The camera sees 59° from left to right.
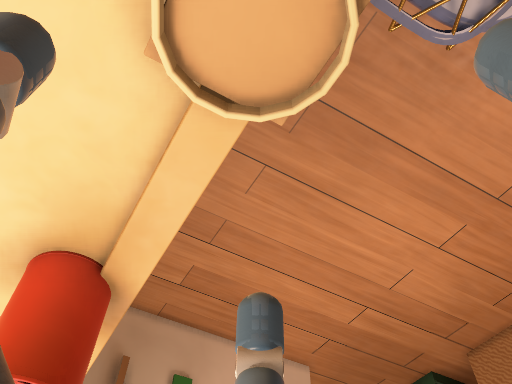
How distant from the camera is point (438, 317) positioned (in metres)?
1.96

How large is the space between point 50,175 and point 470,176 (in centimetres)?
142.6

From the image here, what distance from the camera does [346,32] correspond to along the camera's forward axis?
0.26 m

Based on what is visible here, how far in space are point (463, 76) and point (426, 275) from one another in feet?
2.78

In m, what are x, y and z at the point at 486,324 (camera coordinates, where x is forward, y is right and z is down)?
(1.985, 1.020, 0.586)

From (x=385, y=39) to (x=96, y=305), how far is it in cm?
107.3

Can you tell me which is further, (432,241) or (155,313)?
(155,313)

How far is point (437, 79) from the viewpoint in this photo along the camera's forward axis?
4.167ft

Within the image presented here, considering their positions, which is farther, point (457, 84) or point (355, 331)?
point (355, 331)

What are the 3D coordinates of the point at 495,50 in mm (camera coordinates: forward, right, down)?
(104, 55, -33)

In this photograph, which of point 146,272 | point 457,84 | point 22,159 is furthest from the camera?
point 457,84

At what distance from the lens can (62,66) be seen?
11.54 inches

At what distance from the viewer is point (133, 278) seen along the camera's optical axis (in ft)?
1.34

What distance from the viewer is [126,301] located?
43.0 centimetres

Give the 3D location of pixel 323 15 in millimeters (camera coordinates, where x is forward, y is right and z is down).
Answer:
(257, 39, -101)

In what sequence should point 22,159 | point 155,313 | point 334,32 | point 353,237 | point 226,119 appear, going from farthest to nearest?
point 155,313 → point 353,237 → point 22,159 → point 226,119 → point 334,32

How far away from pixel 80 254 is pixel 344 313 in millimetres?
1707

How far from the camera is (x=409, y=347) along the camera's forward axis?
2106mm

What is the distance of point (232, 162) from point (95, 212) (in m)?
1.09

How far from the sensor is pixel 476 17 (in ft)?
2.99

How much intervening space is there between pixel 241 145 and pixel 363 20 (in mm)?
508

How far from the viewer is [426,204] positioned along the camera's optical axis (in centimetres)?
155.9

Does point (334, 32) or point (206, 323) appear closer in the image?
point (334, 32)
